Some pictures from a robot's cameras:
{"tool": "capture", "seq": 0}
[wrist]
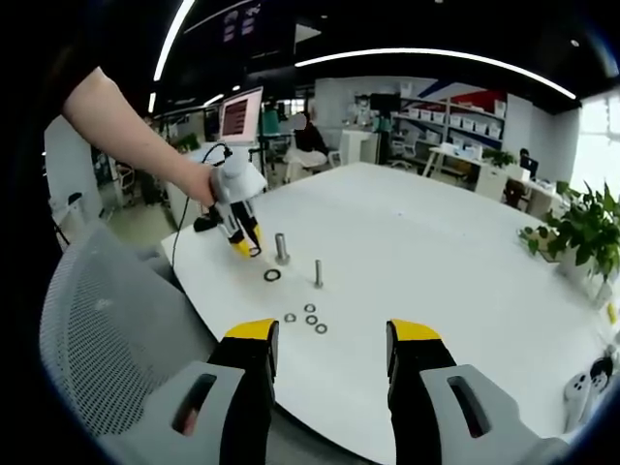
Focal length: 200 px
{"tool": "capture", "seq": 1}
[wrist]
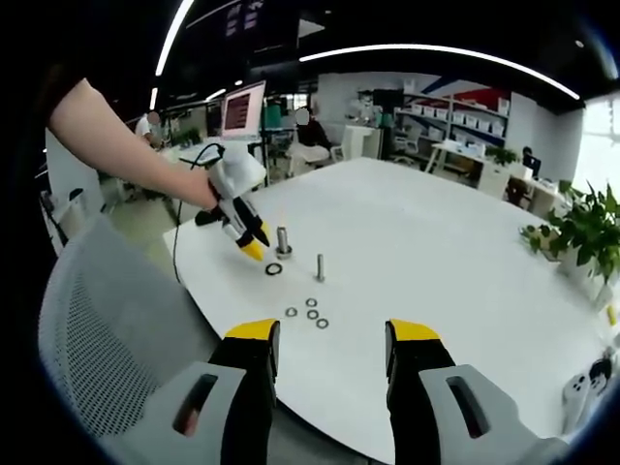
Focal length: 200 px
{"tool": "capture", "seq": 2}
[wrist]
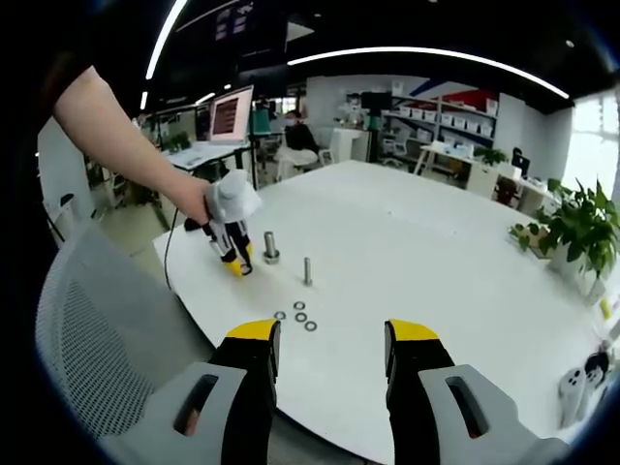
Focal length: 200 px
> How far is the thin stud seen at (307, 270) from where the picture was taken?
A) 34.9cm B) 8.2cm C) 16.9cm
A
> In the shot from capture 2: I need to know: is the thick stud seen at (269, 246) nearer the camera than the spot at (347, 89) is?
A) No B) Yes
B
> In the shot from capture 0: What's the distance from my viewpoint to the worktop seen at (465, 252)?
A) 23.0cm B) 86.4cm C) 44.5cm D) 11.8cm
C
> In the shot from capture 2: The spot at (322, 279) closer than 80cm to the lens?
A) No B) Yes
B
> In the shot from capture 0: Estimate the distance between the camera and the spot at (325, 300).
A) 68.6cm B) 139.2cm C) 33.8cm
C
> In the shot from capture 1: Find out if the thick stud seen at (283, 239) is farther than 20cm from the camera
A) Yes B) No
A
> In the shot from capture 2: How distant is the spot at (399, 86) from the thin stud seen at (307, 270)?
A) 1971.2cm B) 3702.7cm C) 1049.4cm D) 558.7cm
D
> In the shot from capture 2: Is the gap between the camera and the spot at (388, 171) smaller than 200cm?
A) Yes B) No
A
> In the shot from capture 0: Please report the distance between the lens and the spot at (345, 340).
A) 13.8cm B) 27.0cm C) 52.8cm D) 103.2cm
B
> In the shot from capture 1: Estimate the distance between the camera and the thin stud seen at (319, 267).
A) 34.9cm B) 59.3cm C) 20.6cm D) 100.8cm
A
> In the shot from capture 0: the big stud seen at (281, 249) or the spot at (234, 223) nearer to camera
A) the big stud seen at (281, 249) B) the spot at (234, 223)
B
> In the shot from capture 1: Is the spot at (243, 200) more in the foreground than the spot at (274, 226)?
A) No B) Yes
B
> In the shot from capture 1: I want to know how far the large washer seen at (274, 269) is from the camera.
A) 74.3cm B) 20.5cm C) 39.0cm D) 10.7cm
C
